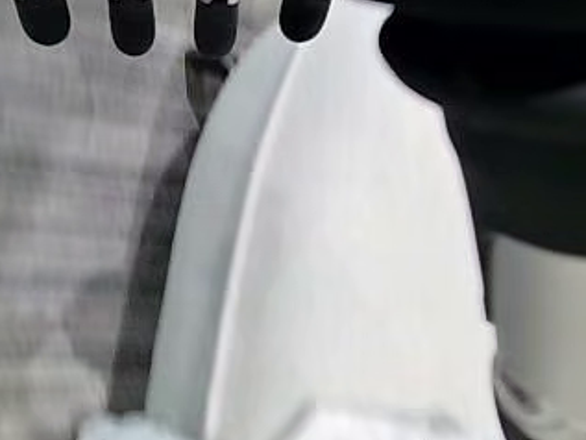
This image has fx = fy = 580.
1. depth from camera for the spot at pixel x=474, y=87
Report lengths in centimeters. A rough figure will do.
Around 7 cm.
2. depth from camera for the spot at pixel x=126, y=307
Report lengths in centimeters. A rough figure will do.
Around 65 cm.
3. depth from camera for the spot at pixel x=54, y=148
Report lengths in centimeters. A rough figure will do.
Around 59 cm.
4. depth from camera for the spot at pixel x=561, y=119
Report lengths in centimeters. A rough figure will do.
Around 7 cm.
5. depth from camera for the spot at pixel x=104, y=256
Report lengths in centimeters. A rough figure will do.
Around 63 cm.
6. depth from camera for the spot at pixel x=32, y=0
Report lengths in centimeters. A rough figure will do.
Around 15 cm.
